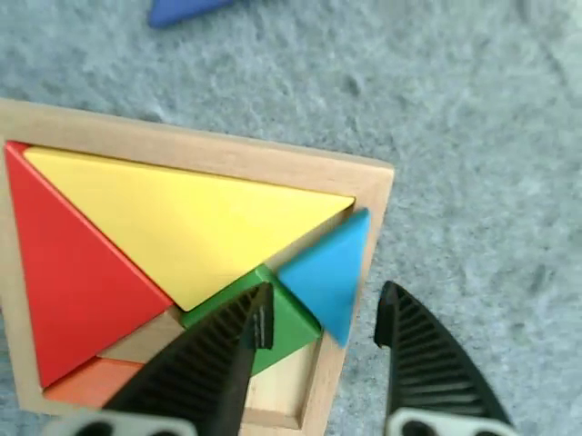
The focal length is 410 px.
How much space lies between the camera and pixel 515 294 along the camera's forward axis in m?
0.149

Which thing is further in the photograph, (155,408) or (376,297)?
(376,297)

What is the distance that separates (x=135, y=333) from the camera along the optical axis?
0.149 metres

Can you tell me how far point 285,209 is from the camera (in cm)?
12.8

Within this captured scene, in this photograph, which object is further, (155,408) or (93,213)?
(93,213)

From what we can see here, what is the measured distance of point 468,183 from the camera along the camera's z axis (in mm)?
132

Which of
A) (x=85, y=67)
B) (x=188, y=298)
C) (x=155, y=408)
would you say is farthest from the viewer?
(x=188, y=298)

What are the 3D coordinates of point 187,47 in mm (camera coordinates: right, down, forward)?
(-33, -49, 117)

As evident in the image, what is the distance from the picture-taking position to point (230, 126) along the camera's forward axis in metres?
0.127

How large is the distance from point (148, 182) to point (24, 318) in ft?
0.248

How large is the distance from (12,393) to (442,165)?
0.199 metres

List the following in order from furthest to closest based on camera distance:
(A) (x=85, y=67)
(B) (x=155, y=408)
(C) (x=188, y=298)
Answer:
(C) (x=188, y=298)
(A) (x=85, y=67)
(B) (x=155, y=408)

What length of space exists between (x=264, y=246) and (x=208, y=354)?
47 millimetres

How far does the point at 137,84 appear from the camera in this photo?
0.122 m

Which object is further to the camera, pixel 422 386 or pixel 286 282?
pixel 286 282

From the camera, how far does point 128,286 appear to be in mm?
140

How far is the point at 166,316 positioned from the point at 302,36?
0.102 meters

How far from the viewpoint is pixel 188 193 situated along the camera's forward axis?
126mm

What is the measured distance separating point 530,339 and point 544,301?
1.8cm

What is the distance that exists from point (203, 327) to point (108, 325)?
6.6cm

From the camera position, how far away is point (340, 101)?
0.123 metres

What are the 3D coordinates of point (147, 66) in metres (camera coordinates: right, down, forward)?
(-0.045, -0.044, 0.120)

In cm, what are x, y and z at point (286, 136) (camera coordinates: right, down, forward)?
(-0.5, -2.5, 12.7)
